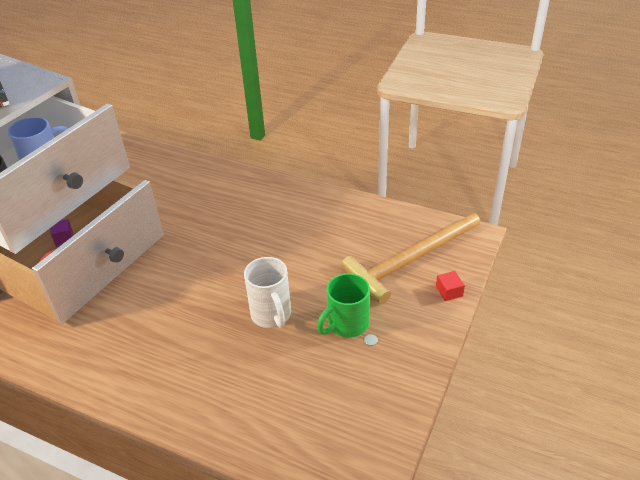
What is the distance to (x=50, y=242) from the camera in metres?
1.289

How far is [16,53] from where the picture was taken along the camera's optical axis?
128.21 inches

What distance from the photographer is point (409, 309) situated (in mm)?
1148

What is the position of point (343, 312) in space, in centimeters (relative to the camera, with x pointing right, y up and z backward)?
(3.8, -11.6, -106.7)

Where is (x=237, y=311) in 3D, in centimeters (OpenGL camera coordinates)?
(-14.4, -12.4, -115.9)

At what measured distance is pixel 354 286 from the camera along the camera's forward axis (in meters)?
1.119

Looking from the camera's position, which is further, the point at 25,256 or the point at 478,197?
the point at 478,197

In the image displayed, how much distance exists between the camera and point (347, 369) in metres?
1.061

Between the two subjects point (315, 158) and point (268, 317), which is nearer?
point (268, 317)

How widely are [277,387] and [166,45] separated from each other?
2604 millimetres

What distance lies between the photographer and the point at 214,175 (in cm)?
145.1

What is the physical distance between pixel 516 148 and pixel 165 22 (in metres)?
2.011

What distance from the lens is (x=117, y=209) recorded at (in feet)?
3.798

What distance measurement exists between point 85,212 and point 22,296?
0.812ft

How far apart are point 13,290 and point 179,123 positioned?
1.667 metres

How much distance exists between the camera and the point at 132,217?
119.8cm
